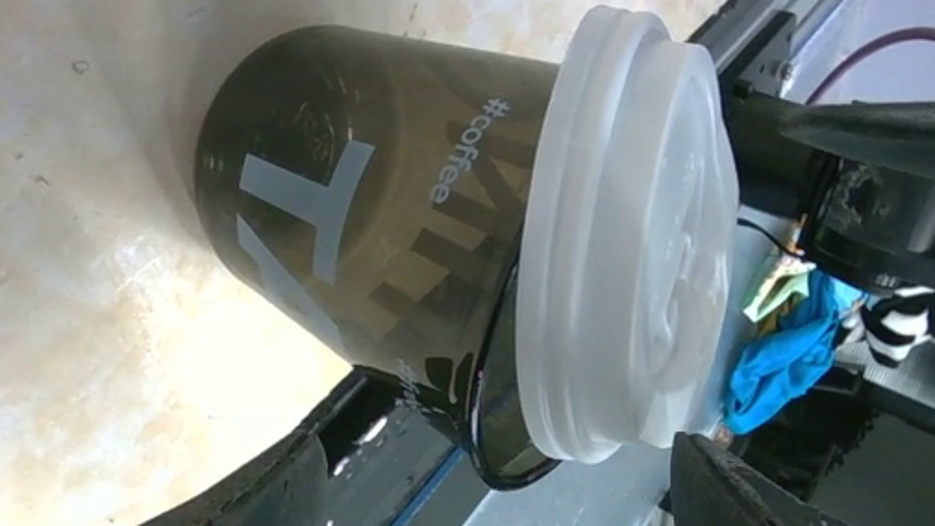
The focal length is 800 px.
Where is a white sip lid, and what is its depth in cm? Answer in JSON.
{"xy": [630, 210], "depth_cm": 12.2}
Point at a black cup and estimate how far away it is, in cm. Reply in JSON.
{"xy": [369, 136], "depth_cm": 14.5}
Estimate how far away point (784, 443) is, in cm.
437.6
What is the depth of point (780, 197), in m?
0.431
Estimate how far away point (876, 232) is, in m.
0.390
